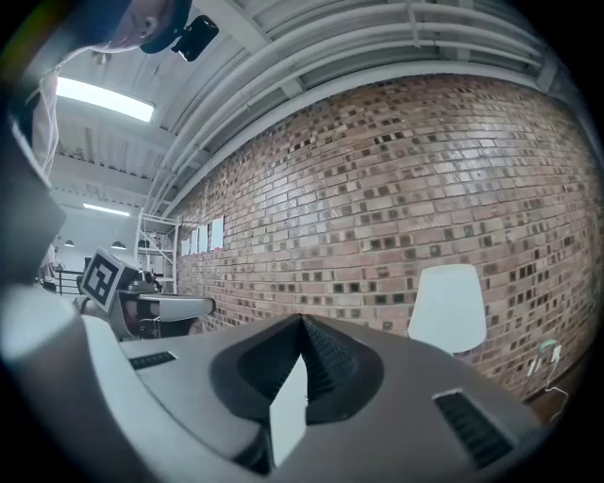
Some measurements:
**which one is more distant the spot at pixel (x=240, y=224) or the spot at pixel (x=203, y=178)
Answer in a sentence.**
Between the spot at pixel (x=240, y=224) and the spot at pixel (x=203, y=178), the greater distance from the camera belongs to the spot at pixel (x=203, y=178).

**Which of the spot at pixel (x=333, y=130) or the spot at pixel (x=188, y=186) is the shorter distance from the camera? Answer in a sentence.**
When the spot at pixel (x=333, y=130) and the spot at pixel (x=188, y=186) are compared by distance to the camera, the closer is the spot at pixel (x=333, y=130).

**So how far away from us is the spot at pixel (x=325, y=208) in this picture? Answer in a sentence.**
The spot at pixel (x=325, y=208) lies at roughly 70 centimeters from the camera.

**how far past the spot at pixel (x=348, y=219) is the spot at pixel (x=247, y=290), depth-wise
Answer in a sentence.**
The depth of the spot at pixel (x=247, y=290) minus the depth of the spot at pixel (x=348, y=219) comes out to 25 centimeters.

